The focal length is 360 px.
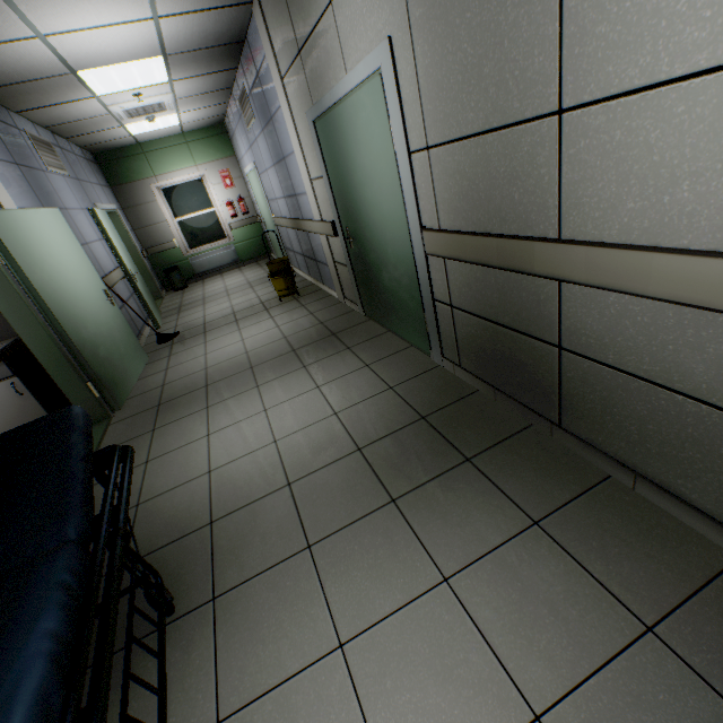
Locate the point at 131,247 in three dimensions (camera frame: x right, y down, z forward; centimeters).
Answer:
(-526, -260, 827)

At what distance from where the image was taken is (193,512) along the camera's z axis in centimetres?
230

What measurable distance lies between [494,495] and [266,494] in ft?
4.46

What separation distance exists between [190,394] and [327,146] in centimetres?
285

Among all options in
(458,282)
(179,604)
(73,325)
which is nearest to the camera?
(179,604)

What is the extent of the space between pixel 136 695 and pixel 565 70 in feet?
9.52

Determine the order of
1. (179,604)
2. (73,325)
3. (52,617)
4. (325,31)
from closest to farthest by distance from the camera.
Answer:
(52,617), (179,604), (325,31), (73,325)

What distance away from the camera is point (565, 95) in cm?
130

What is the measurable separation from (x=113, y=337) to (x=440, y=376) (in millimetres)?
3839

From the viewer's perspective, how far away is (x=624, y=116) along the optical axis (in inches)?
45.7

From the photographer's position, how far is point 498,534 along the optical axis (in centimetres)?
168

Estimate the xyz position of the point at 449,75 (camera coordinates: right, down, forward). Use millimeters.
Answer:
(425, -1391, 1756)

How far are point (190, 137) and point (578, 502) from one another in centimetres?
1054

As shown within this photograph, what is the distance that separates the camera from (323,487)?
2.21 metres

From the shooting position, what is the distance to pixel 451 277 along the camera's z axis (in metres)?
2.43

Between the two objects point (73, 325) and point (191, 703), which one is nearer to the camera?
point (191, 703)

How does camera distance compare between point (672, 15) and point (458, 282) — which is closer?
point (672, 15)

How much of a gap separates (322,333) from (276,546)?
108 inches

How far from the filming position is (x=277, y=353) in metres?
4.18

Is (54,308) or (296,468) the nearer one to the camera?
(296,468)

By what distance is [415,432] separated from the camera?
2430 millimetres

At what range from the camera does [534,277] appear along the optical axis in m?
1.77

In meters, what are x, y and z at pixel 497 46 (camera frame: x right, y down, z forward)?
(0.55, -1.28, 1.47)
